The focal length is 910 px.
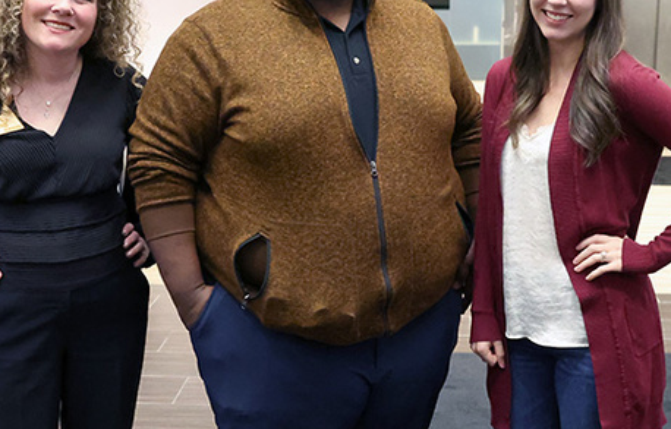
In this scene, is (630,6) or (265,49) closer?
(265,49)

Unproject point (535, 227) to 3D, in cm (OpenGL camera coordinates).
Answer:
(39, -2, -178)

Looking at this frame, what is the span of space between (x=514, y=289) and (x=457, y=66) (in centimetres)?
48

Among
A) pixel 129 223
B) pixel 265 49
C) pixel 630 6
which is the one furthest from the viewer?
pixel 630 6

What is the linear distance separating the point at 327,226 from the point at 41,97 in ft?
2.31

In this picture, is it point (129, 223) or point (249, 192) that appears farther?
point (129, 223)

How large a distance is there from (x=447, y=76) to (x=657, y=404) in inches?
29.8

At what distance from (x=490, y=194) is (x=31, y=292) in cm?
94

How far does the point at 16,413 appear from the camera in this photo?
188cm

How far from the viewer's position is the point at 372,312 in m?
1.70

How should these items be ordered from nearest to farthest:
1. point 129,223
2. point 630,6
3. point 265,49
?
point 265,49
point 129,223
point 630,6

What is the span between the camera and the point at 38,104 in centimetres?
189

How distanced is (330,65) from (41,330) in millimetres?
793

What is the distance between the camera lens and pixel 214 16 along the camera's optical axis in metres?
1.68

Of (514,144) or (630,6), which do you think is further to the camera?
(630,6)

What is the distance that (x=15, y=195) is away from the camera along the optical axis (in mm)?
1832

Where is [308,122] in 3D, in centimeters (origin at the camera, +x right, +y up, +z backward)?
(-5, 16, -162)

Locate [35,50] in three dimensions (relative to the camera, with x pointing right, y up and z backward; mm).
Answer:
(-631, 345, -1901)

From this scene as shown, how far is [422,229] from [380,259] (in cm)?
11

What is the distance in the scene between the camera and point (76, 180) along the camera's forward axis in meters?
1.84

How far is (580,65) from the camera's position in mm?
1752

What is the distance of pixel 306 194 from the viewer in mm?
1647

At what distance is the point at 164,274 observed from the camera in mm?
1801
